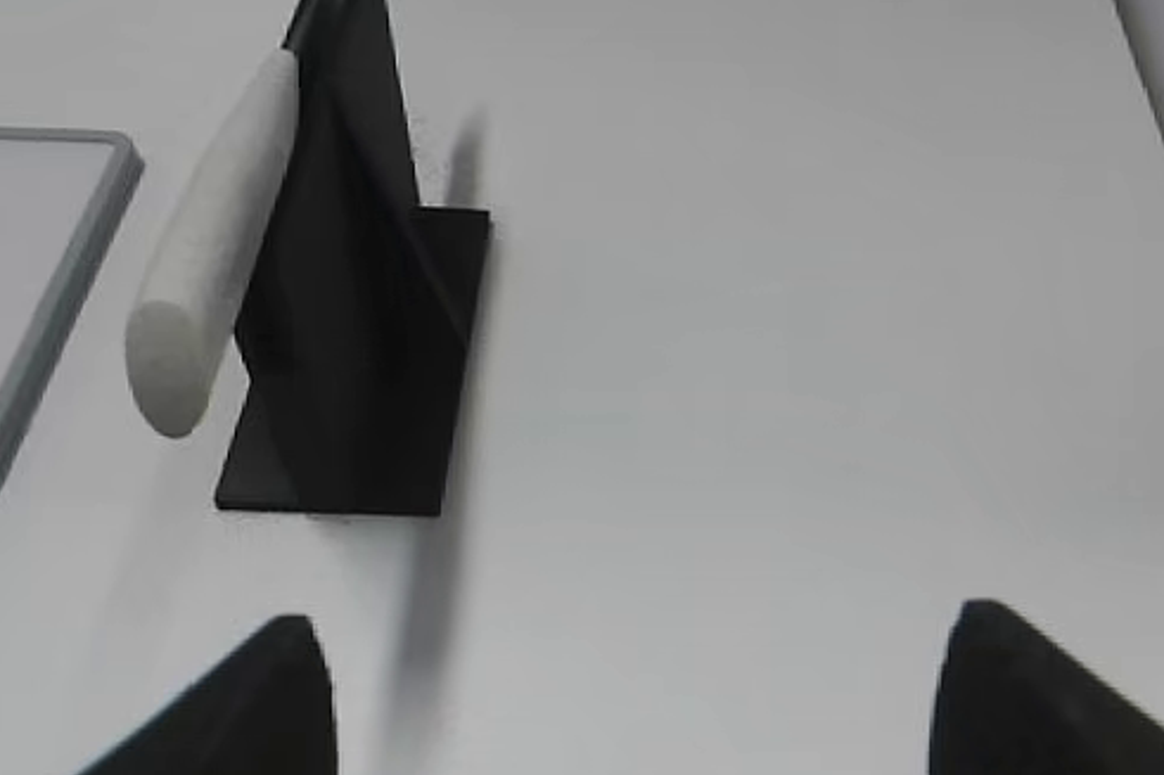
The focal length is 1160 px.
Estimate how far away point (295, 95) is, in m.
0.342
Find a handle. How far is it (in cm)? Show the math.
Location: (209, 231)
Edge pixels: (167, 223), (256, 253)
Size in the image = √((256 - 167)² + (253 - 223)²) = 94 px
Real size ≈ 2.2 cm
Distance from the camera = focal length × real size / size in the image = 1160 × 2.2 / 94 = 27.1 cm
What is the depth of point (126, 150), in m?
0.513
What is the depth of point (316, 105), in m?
0.349
